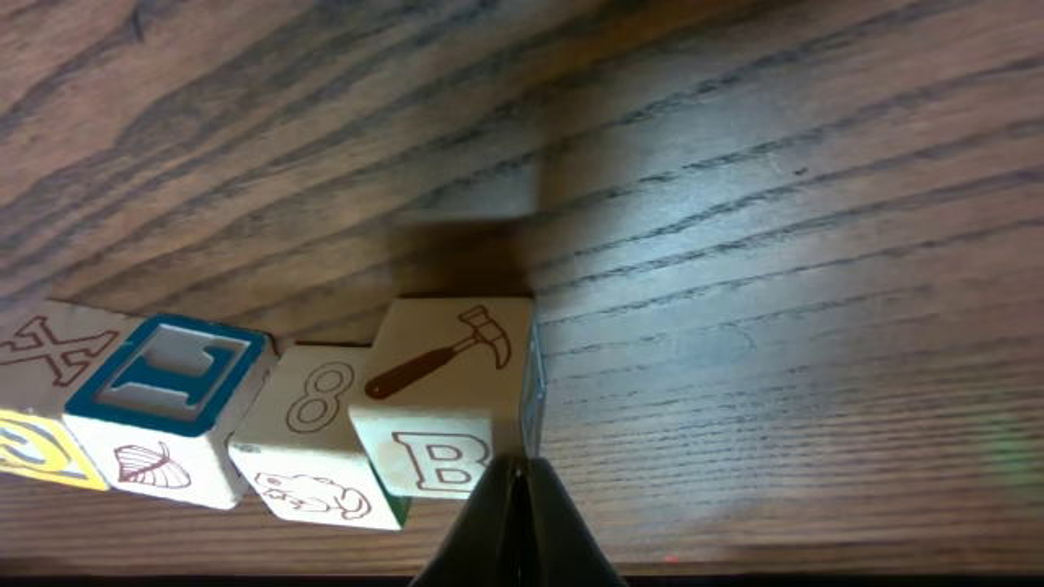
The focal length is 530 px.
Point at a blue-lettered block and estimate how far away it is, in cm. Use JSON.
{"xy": [157, 408], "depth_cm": 10.8}
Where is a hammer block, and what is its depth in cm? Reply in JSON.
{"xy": [447, 398], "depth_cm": 9.1}
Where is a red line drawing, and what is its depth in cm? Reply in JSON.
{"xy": [35, 344], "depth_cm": 11.8}
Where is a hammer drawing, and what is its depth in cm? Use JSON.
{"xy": [400, 375], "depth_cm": 9.5}
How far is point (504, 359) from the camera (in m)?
0.096
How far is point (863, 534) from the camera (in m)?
0.149
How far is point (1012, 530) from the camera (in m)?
0.138
